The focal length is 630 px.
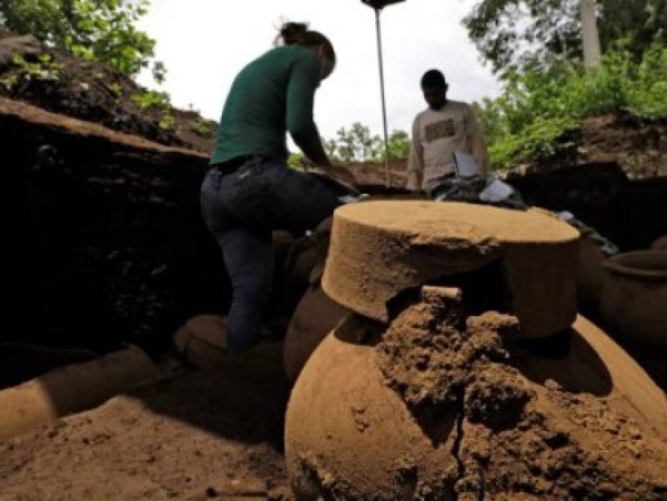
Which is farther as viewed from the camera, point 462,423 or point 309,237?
point 309,237

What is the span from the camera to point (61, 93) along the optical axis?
515 cm

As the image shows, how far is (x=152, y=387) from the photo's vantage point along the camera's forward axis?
9.61ft

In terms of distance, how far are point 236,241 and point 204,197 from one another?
0.28 meters

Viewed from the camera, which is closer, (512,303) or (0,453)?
(512,303)

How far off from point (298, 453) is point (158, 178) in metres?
2.91

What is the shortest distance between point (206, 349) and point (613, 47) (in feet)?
60.5

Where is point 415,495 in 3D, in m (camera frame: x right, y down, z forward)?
(0.17, 0.52, 1.33)

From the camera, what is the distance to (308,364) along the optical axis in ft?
5.70

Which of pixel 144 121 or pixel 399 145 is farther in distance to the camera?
pixel 399 145

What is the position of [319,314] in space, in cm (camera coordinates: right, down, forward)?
(-5, 24, 232)

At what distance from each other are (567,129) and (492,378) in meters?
9.65

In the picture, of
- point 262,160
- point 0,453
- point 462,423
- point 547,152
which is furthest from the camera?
point 547,152

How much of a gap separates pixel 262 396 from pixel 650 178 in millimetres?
4676

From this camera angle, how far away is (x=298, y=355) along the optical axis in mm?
2389

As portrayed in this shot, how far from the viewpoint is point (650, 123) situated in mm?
9891

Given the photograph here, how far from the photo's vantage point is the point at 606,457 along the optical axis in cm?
130

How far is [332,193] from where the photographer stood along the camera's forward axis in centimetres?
293

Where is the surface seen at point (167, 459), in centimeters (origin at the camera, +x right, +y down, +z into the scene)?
(-61, 77, 233)

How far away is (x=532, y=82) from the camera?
40.7 ft

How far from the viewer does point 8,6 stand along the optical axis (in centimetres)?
1134

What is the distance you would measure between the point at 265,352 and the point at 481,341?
1.90 meters

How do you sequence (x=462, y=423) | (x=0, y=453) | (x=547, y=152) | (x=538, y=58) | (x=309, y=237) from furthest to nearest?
(x=538, y=58) > (x=547, y=152) > (x=309, y=237) > (x=0, y=453) > (x=462, y=423)
